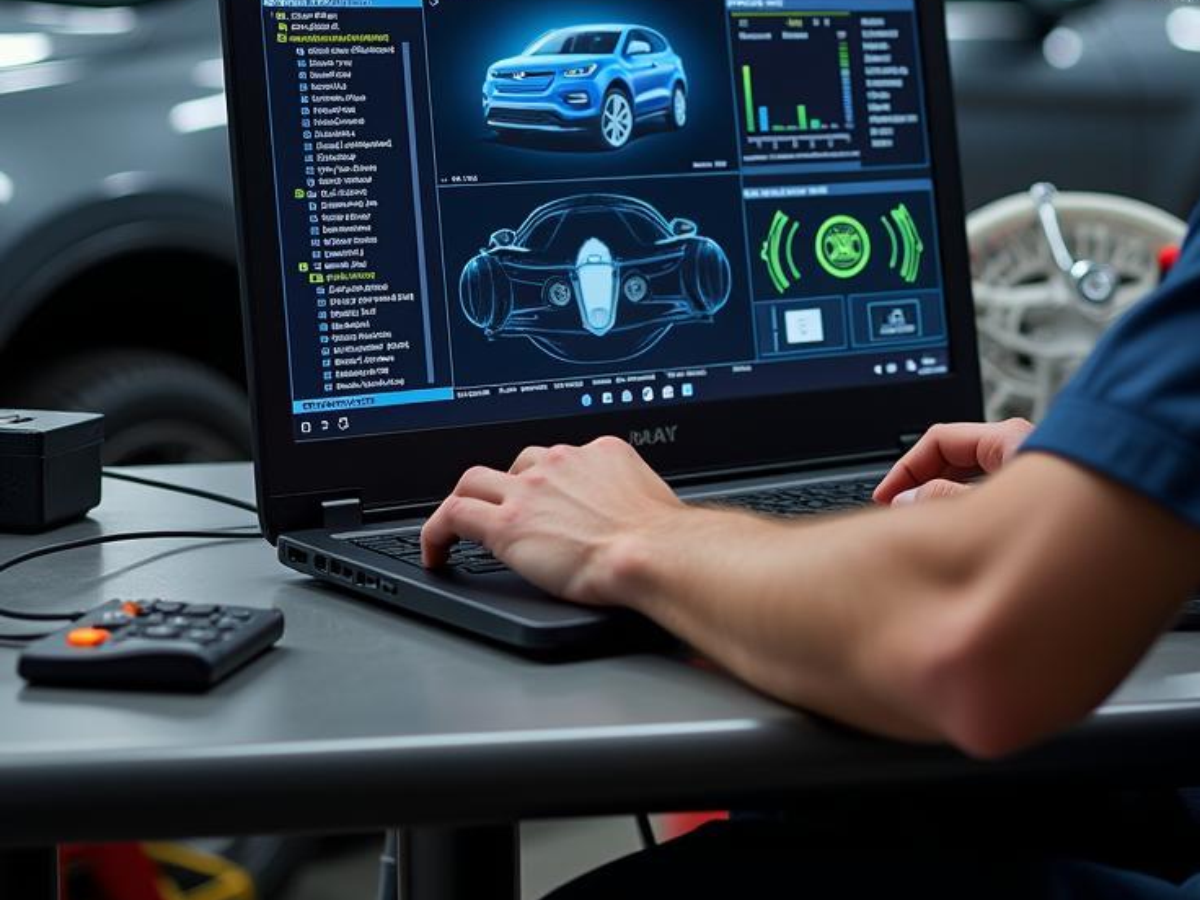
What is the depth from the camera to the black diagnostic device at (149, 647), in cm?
133.2
